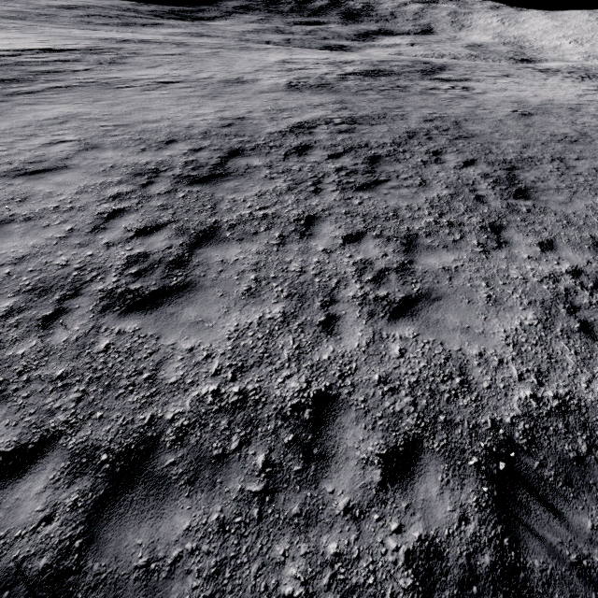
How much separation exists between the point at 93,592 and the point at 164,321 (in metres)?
2.90

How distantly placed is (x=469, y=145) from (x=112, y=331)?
38.5ft

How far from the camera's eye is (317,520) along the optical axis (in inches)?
118

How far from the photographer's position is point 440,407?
3754mm

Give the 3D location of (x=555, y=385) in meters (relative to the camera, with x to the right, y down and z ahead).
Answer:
(3.46, 1.17, 4.04)

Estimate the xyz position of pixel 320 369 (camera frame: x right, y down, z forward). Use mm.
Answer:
(284, 952, 4035)

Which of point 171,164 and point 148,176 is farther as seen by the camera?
point 171,164

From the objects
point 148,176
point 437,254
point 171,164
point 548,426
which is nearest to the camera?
point 548,426

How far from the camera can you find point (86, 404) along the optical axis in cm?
359

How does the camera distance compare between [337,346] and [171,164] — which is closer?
[337,346]

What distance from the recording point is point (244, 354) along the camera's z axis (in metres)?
4.14

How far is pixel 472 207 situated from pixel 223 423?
7265 millimetres

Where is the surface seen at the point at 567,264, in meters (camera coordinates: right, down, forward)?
(5.27, -0.67, 5.87)

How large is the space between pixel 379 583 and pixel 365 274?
13.4 ft

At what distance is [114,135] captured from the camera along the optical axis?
367 inches

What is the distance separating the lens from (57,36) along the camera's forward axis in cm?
2569

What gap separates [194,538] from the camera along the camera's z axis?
2865 millimetres

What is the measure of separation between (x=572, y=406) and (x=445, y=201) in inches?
204

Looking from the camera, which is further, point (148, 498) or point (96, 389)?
point (96, 389)

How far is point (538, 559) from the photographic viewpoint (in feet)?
9.50

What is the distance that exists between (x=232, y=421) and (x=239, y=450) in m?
0.33

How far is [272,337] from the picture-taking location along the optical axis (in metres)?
4.35

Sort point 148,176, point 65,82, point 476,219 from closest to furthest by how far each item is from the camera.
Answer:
point 476,219 → point 148,176 → point 65,82
